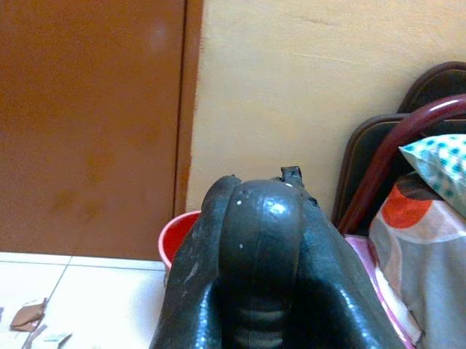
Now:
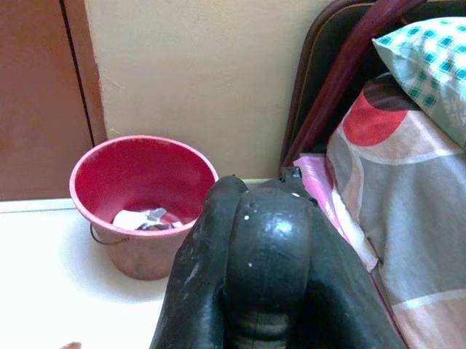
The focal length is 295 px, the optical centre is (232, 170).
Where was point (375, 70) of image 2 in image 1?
[404, 169]
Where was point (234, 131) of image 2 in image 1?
hidden
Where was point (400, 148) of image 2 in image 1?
[429, 230]
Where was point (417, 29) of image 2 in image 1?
[433, 141]
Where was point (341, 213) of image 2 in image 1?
[384, 288]
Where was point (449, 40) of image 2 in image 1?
[457, 150]
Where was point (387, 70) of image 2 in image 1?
[413, 170]
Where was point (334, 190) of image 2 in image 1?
[377, 267]
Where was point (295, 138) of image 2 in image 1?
[341, 222]
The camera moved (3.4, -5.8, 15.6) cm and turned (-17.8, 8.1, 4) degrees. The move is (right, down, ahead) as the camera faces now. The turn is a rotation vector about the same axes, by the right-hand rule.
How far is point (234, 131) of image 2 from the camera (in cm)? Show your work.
Match in image 1: hidden, so can't triangulate
Depth ≈ 76.4 cm
